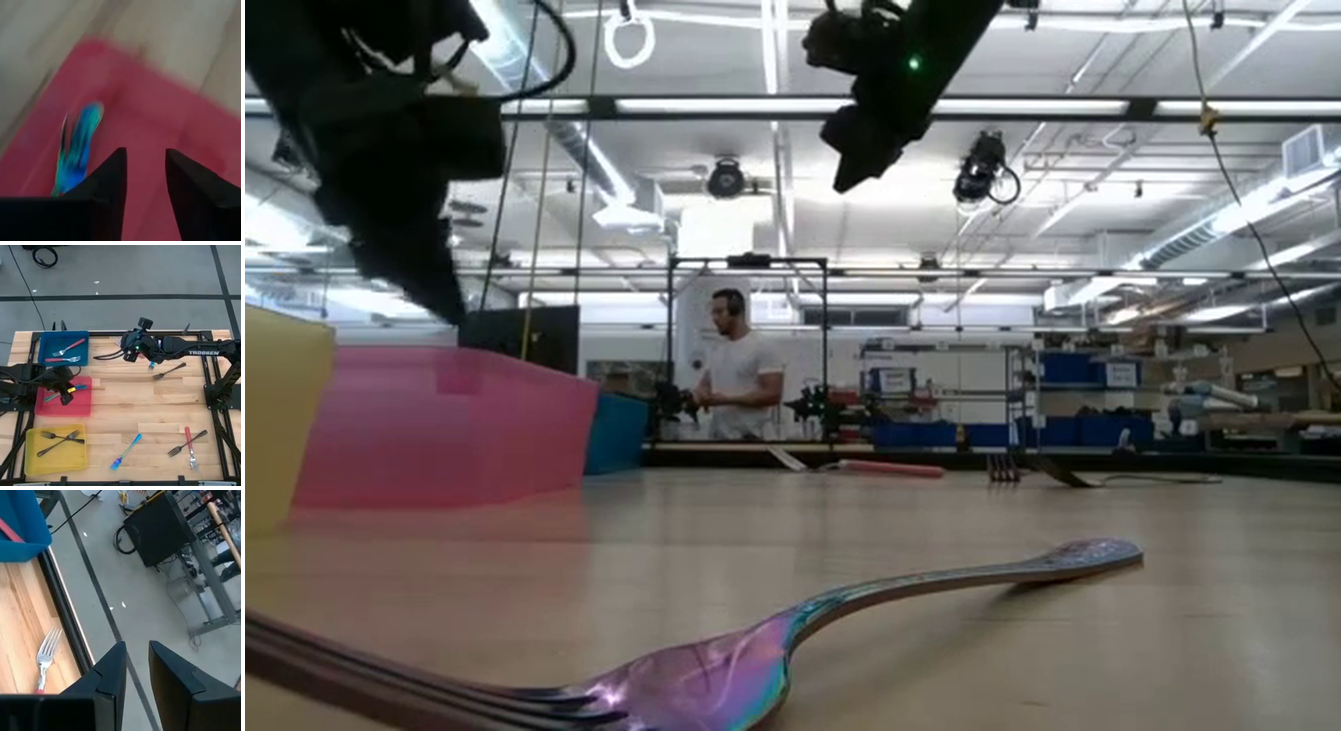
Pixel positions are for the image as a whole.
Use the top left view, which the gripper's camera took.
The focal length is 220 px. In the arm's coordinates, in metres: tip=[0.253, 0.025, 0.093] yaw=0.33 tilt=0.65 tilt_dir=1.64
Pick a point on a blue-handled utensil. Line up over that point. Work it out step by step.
Blue-handled utensil: pixel (76, 148)
Where the gripper would land: (121, 171)
Gap right in the picture ≈ -0.042 m
Gap up in the picture ≈ 0.019 m
Picture right, in the arm's axes = (cos(yaw), sin(yaw)) = (cos(0.33), sin(0.33)) = (0.946, 0.324)
Picture up, in the arm's axes = (-sin(yaw), cos(yaw)) = (-0.324, 0.946)
Move = gap right × picture right + gap up × picture up = -0.042 × (0.946, 0.324) + 0.019 × (-0.324, 0.946) = (-0.046, 0.004) m
Target = tip + move = (0.253, 0.025) + (-0.046, 0.004) = (0.207, 0.029) m
Length of the move = √((-0.046)² + 0.004²) = 0.046 m
Lined up to begin with (within 0.02 m)? 0.046 ≥ 0.02, so no
